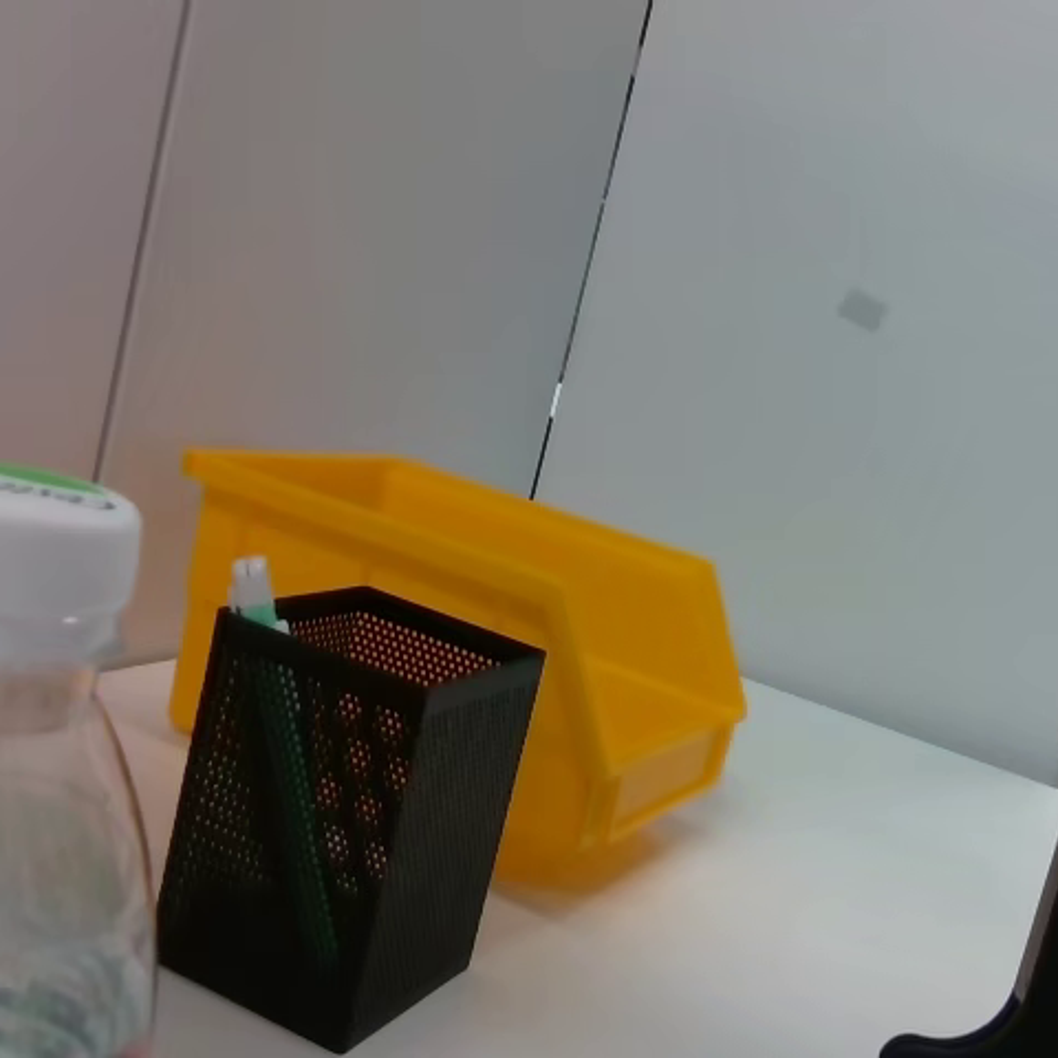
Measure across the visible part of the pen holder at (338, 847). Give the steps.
Actual span ≈ 9.9 cm
Opposite edges: (183, 778), (497, 857)
Span in pixels = √((497 − 183)² + (857 − 778)²) = 324 px
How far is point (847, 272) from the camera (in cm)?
89.0
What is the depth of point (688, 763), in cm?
56.2
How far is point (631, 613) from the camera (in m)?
0.61
